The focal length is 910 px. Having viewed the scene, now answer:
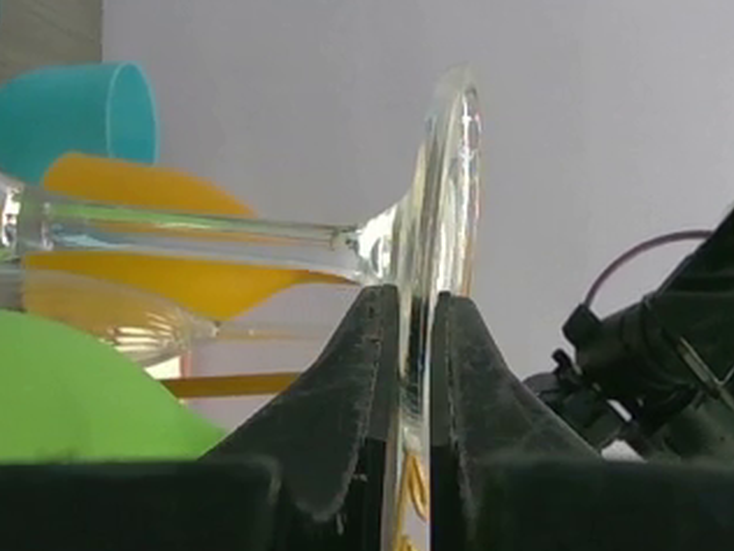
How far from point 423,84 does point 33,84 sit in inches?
19.74

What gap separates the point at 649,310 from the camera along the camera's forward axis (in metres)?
0.517

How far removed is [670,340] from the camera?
50.9 cm

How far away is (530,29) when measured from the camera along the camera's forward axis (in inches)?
37.11

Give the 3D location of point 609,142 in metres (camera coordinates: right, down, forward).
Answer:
(0.255, -0.139, 0.936)

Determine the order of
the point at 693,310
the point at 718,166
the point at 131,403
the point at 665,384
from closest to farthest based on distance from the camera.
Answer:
the point at 131,403, the point at 693,310, the point at 665,384, the point at 718,166

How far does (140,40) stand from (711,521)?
1.018 metres

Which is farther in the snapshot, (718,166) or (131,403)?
(718,166)

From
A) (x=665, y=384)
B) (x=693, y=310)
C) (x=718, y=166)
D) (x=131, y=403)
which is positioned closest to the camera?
(x=131, y=403)

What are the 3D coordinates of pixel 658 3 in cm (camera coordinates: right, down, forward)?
(30.9, -28.7, 92.8)

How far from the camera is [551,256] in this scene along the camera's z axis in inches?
37.13

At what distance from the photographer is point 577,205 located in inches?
37.01

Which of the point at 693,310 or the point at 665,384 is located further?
the point at 665,384

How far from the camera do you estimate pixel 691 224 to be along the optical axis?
92.7cm

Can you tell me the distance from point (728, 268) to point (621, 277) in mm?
436

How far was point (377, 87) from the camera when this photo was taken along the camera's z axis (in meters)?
0.960

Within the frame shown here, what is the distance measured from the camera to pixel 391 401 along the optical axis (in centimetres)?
10.0

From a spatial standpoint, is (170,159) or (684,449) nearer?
(684,449)

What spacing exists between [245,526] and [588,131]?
3.102 ft

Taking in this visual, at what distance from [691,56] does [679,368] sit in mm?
506

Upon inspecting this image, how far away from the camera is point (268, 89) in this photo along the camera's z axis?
0.971 m

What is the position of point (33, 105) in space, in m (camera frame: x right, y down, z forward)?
(-0.191, -0.098, 0.526)

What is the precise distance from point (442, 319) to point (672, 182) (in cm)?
86.8
